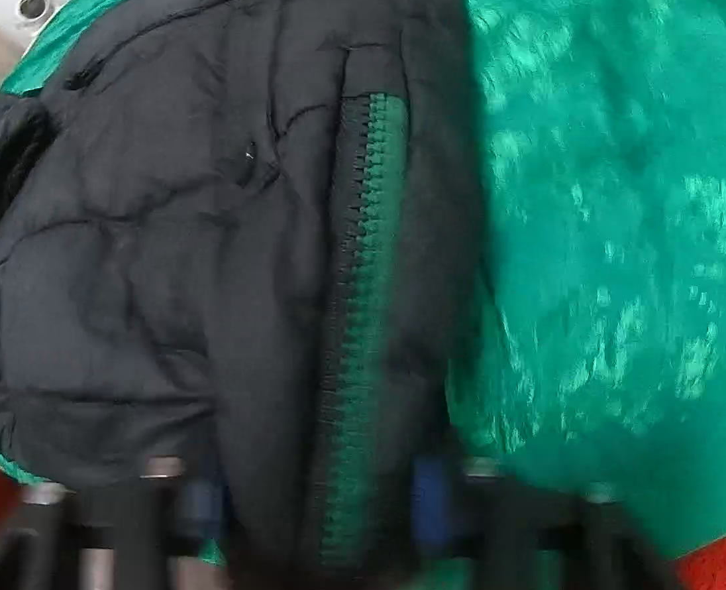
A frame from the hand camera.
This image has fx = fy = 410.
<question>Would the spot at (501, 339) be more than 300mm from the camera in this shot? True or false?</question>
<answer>False</answer>
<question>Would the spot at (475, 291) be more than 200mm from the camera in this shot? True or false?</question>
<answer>False</answer>
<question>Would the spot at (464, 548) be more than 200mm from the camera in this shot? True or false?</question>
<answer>False</answer>
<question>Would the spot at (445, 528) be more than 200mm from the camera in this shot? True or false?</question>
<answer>False</answer>
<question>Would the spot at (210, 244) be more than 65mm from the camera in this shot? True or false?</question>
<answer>True</answer>
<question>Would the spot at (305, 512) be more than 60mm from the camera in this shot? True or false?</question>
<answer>True</answer>
